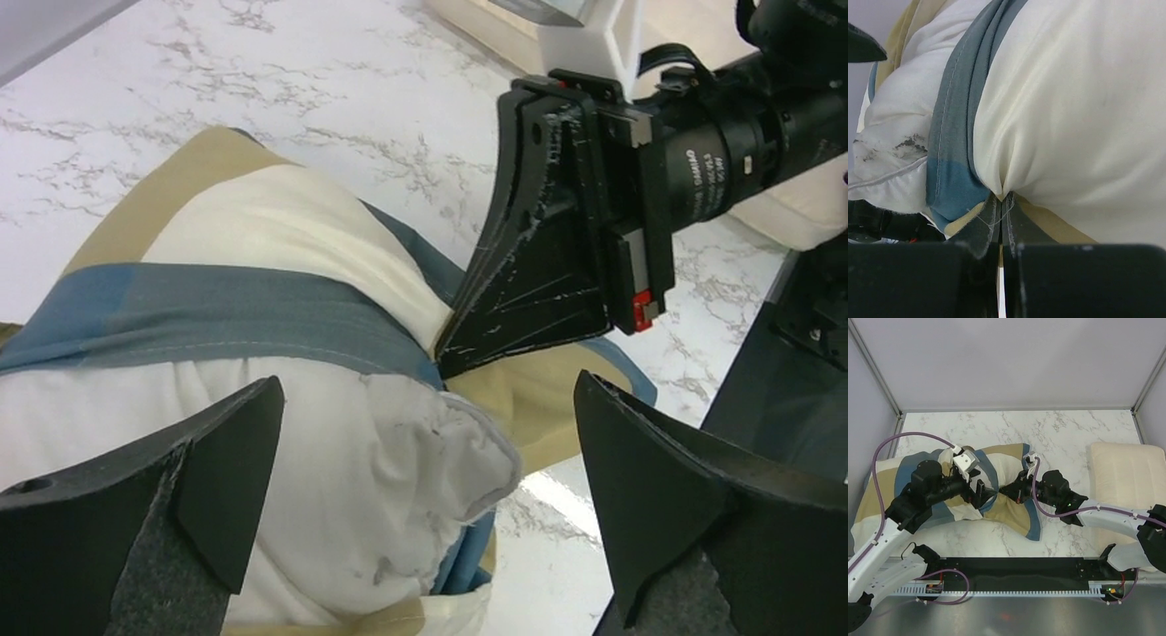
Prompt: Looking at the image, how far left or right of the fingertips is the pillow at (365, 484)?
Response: 0.8 inches to the left, more or less.

